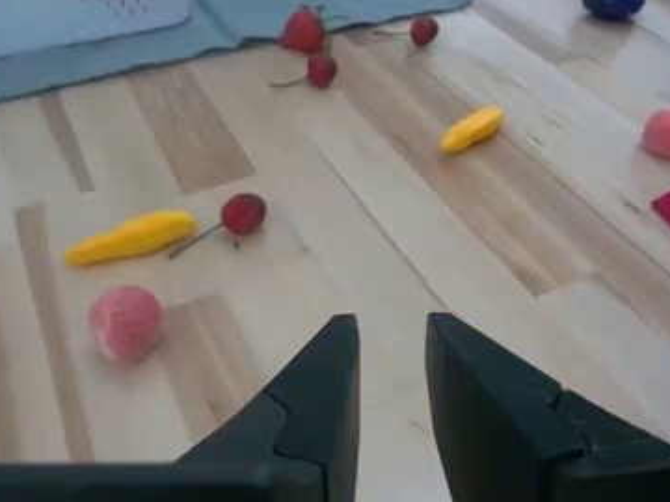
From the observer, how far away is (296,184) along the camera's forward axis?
1.158 ft

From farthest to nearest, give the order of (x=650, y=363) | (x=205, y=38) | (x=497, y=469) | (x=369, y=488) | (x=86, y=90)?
(x=205, y=38), (x=86, y=90), (x=650, y=363), (x=369, y=488), (x=497, y=469)

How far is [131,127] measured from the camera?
1.255 feet

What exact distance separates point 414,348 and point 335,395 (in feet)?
0.686

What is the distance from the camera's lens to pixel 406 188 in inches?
14.02

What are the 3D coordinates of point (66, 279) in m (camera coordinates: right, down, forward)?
(-0.131, 0.014, 0.293)

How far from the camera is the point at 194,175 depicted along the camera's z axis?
0.353 m

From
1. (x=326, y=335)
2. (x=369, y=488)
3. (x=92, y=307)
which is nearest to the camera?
(x=326, y=335)

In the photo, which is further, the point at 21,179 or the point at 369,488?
the point at 21,179

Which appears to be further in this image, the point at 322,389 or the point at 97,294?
the point at 97,294

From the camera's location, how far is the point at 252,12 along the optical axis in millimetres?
496

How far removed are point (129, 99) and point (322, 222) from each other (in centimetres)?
17.4

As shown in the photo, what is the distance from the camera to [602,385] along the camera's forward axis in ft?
0.883

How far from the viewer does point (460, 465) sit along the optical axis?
8.4 cm

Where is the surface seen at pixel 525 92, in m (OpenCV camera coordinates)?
(0.141, -0.118, 0.440)

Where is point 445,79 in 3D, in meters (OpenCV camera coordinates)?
(0.083, -0.129, 0.446)

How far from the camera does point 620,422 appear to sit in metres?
0.066

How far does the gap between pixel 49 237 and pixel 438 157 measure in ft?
0.756

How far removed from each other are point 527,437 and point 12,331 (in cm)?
26.6

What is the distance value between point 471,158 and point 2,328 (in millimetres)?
277

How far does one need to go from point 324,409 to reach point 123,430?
0.199 m

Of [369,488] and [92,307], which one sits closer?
[369,488]

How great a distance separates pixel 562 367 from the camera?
275 millimetres
